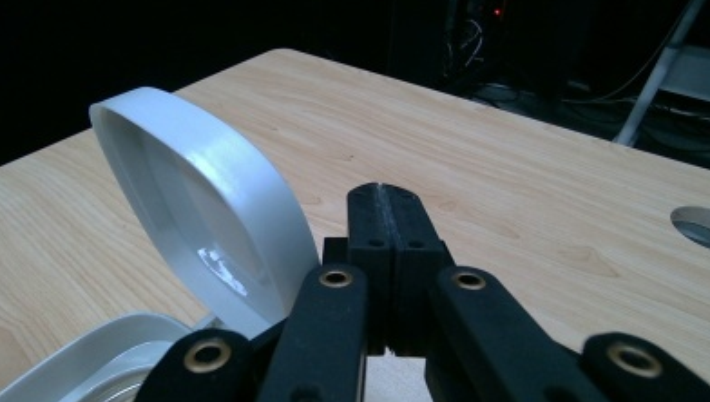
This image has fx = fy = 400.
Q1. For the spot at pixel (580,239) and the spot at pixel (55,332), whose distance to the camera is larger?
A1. the spot at pixel (580,239)

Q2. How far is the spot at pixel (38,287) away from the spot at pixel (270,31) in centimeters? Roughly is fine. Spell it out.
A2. eighty-four centimetres

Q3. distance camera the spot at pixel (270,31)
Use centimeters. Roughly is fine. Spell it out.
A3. ninety-seven centimetres

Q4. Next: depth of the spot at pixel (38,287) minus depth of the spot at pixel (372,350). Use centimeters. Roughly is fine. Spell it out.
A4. nineteen centimetres

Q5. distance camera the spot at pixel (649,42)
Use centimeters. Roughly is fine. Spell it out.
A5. one hundred thirty-nine centimetres

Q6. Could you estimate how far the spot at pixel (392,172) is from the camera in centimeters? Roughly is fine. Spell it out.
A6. thirty-six centimetres

